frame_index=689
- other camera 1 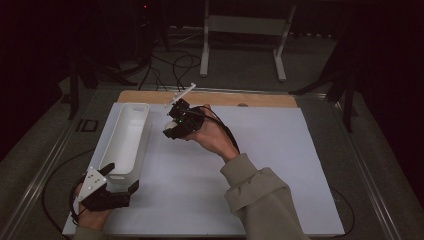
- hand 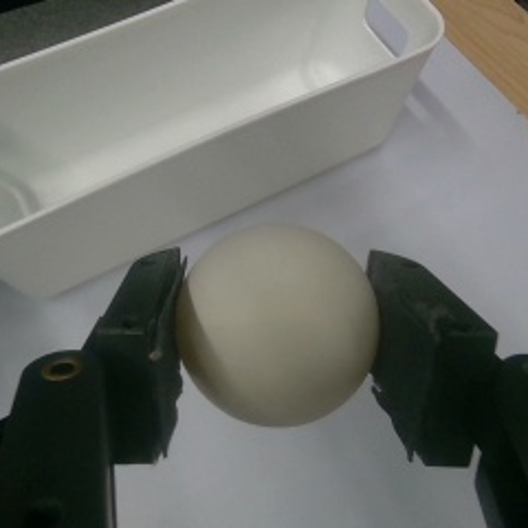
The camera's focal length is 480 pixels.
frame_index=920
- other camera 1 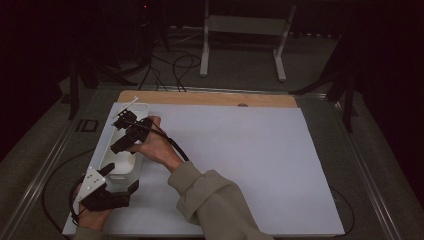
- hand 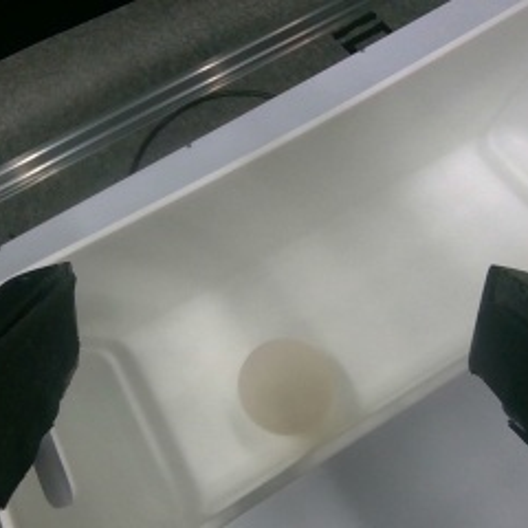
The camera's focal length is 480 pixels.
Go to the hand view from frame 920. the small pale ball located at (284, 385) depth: 228mm
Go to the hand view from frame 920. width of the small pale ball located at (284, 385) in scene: 45mm
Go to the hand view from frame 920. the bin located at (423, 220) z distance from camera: 248mm
